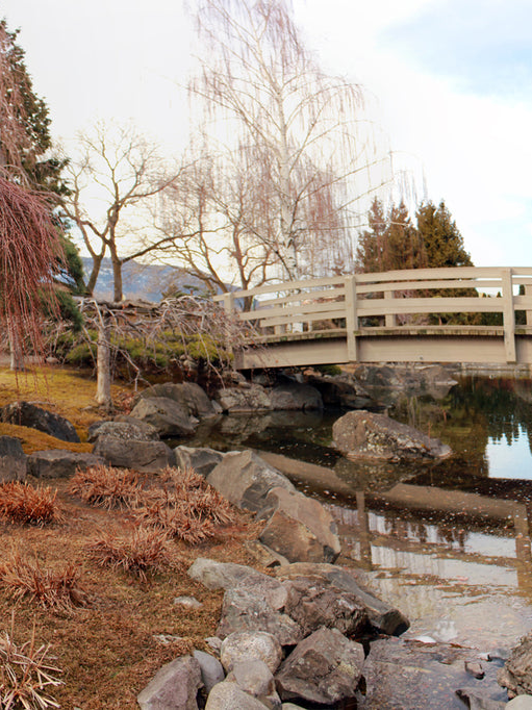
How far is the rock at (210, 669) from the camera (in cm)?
360.2
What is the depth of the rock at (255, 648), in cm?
378.7
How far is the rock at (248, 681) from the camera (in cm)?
355.9
